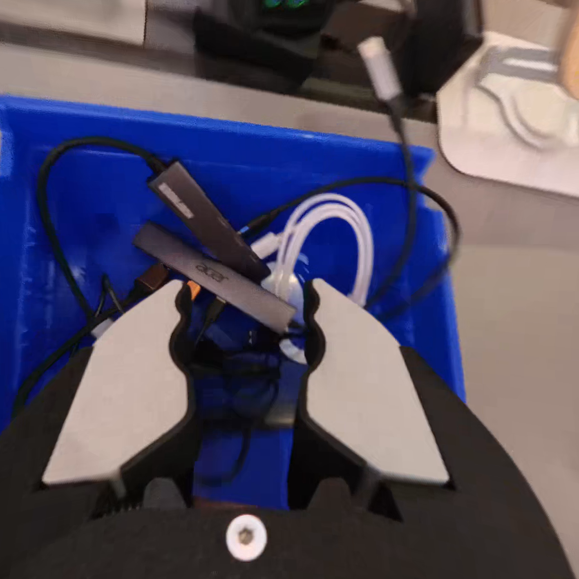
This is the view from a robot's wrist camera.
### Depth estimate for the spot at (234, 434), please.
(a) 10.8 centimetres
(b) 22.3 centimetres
(b)

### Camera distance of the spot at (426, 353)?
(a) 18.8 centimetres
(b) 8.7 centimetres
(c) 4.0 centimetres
(a)

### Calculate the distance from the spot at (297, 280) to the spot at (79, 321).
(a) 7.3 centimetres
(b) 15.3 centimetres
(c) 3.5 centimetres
(b)

